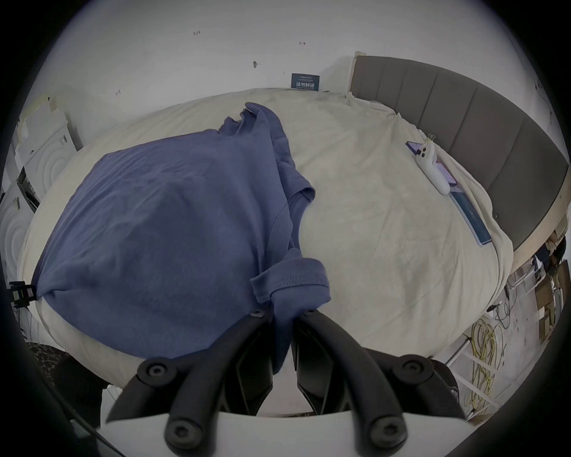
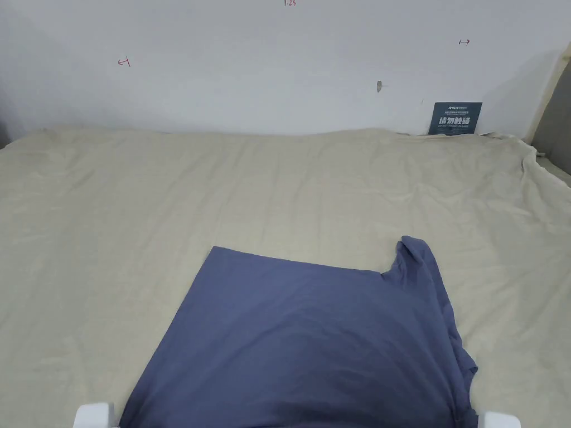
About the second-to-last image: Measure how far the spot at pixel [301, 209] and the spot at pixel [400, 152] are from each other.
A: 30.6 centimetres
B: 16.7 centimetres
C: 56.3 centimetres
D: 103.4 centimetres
A

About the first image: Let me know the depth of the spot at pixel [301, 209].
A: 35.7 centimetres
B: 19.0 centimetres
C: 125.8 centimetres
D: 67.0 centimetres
B

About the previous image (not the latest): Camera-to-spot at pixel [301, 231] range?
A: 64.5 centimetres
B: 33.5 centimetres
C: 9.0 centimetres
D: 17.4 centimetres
D

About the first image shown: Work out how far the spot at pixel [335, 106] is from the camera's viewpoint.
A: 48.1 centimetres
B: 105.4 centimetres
A

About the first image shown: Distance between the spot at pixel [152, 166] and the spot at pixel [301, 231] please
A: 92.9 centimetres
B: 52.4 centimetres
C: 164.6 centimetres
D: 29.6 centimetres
D

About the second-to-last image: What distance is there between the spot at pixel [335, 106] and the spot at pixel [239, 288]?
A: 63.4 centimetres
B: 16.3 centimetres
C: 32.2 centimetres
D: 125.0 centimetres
A

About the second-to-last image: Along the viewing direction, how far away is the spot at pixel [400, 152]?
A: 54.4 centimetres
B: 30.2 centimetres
B

